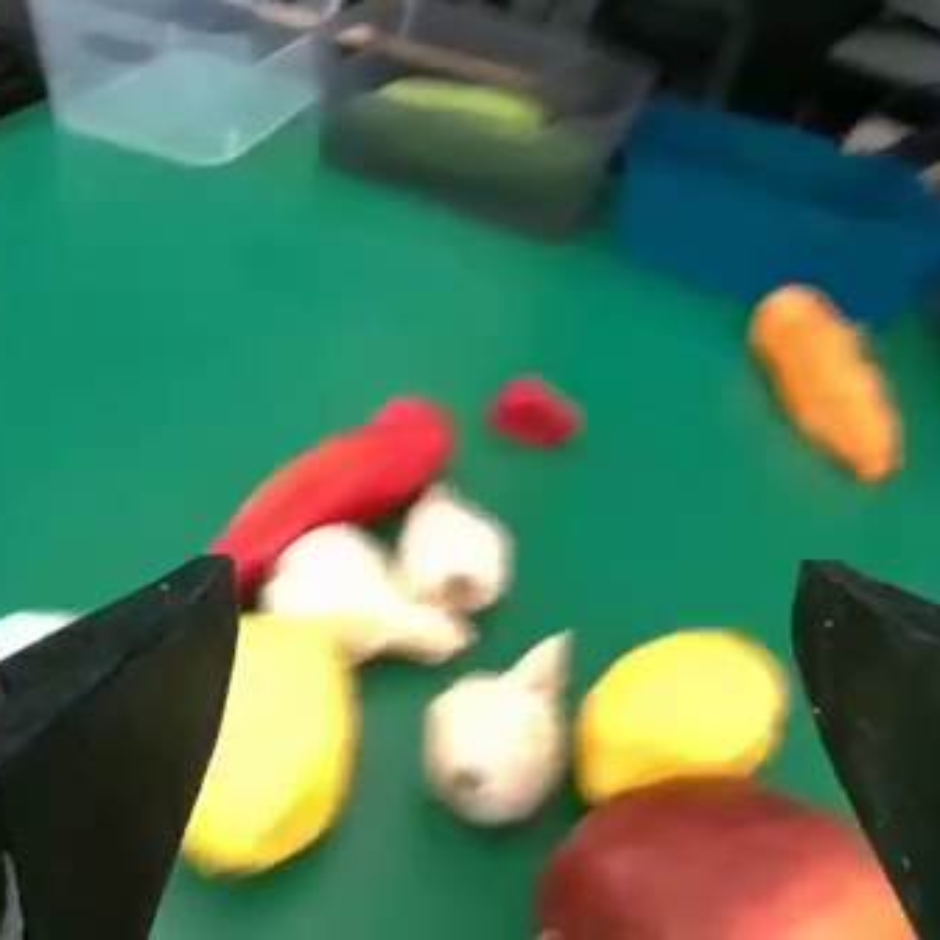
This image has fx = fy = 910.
For the lemon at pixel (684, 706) to line up with the gripper, a person would need to move it in this view to the left.
camera-frame move from the garlic bulb at pixel (331, 586) to the lemon at pixel (684, 706): 101 mm right, 29 mm down and 29 mm back
